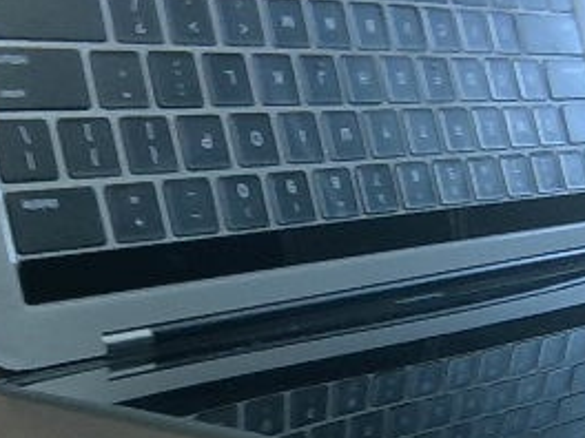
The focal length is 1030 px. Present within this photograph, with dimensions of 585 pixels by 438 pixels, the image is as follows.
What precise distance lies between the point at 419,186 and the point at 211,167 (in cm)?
8.7

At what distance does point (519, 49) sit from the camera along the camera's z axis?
41.5 centimetres

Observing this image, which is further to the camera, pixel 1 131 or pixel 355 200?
pixel 355 200

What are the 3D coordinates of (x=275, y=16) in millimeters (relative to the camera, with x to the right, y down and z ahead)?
(-5, -63, 332)

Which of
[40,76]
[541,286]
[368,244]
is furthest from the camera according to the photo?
[541,286]

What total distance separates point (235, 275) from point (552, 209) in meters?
0.16

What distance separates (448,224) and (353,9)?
0.259 feet

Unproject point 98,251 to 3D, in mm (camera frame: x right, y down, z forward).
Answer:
(-50, 8, 267)

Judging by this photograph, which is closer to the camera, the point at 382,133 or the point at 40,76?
the point at 40,76

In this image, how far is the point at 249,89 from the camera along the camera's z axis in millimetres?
316

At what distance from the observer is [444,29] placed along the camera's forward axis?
38.7 centimetres

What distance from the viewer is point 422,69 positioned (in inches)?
14.64

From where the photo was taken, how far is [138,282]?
10.72 inches

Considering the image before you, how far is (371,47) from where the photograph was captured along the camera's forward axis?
0.36m

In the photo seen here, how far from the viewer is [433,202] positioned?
35.7cm

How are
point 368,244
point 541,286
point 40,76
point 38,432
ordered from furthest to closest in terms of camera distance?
point 541,286 → point 368,244 → point 40,76 → point 38,432

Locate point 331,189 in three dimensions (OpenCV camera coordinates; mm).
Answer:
(12, -9, 327)

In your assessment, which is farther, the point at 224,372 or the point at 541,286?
the point at 541,286

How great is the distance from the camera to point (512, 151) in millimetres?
396

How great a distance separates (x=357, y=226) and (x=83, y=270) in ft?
0.33

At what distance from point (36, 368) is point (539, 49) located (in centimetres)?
25.9

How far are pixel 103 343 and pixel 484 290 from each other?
0.15 metres

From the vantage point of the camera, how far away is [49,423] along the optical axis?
0.828ft
